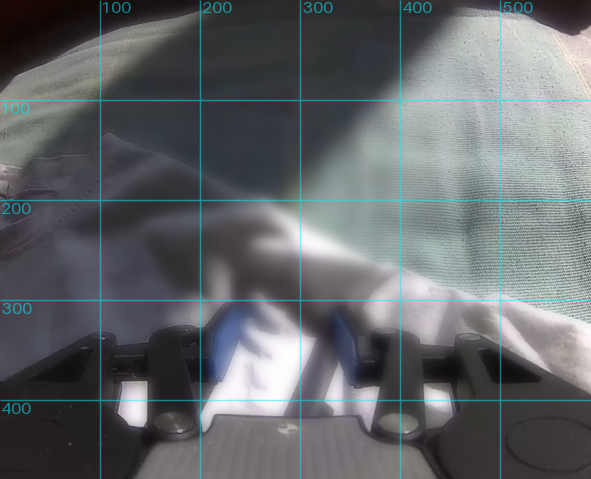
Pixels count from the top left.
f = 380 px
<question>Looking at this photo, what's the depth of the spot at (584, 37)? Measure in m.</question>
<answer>The depth is 0.209 m.</answer>
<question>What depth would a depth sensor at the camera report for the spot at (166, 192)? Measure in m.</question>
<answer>It's 0.186 m away.</answer>
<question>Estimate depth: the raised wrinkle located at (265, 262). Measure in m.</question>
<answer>It's 0.162 m away.</answer>
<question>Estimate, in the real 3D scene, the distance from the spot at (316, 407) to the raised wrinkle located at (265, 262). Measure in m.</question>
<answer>Looks like 0.064 m.</answer>
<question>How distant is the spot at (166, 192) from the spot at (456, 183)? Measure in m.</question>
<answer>Best guess: 0.144 m.</answer>
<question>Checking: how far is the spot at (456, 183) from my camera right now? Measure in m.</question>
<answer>About 0.172 m from the camera.</answer>
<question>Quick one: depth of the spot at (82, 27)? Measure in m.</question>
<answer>0.311 m from the camera.</answer>
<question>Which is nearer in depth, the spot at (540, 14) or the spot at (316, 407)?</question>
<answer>Going with the spot at (316, 407).</answer>
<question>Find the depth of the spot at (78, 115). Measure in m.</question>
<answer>The depth is 0.239 m.</answer>
